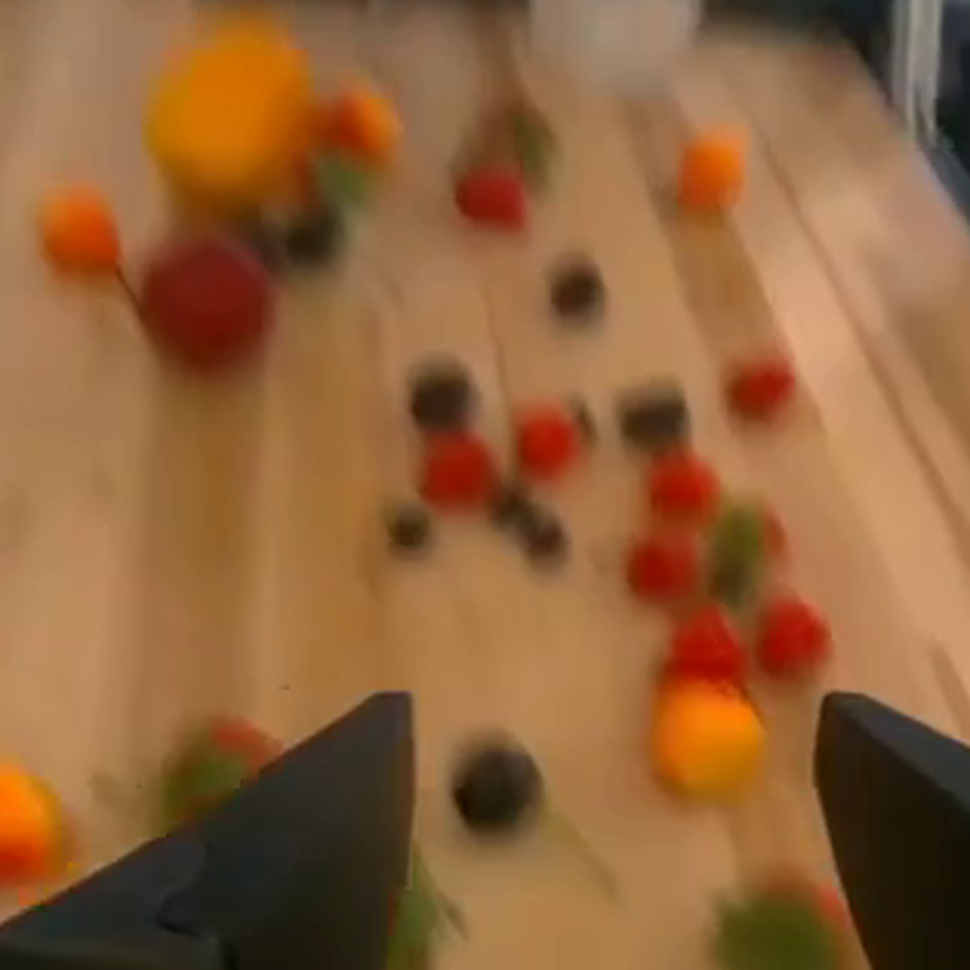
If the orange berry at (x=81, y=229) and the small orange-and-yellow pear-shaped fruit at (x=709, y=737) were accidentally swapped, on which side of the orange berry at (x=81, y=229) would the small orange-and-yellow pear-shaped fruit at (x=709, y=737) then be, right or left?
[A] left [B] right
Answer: A
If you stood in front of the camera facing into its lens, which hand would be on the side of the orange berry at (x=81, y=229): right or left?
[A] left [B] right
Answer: B
